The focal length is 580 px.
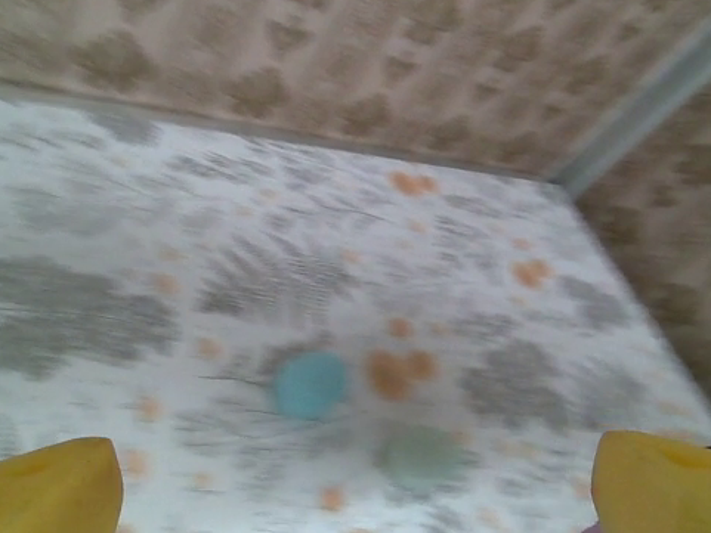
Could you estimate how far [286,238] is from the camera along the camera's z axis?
51.4cm

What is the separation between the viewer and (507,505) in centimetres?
46.5

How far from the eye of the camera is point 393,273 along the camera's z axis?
0.56 metres

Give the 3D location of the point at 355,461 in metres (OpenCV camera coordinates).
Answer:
(0.000, 0.140, 0.417)

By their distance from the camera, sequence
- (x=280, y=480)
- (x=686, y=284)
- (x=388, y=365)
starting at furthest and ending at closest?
(x=686, y=284) → (x=388, y=365) → (x=280, y=480)

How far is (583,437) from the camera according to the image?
56.4 centimetres

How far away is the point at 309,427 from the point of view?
0.41 meters

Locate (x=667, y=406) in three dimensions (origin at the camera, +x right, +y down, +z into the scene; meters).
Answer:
(0.364, 0.164, 0.679)

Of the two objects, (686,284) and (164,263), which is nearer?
(164,263)

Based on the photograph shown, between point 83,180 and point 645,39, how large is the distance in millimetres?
694

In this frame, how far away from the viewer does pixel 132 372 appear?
368mm

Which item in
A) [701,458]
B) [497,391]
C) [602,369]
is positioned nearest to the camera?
[701,458]

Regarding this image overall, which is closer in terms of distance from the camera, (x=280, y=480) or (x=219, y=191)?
(x=280, y=480)

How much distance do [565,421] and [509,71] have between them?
409 millimetres

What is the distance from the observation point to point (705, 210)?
78.6 centimetres

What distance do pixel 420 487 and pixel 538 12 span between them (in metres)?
0.51

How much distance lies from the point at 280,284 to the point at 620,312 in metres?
0.49

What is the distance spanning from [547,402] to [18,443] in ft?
1.49

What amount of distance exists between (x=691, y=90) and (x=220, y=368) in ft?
2.48

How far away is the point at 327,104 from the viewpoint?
0.63 m

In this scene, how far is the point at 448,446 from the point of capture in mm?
470

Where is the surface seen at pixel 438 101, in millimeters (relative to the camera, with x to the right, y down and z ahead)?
(100, -201, 696)

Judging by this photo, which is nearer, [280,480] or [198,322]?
[280,480]
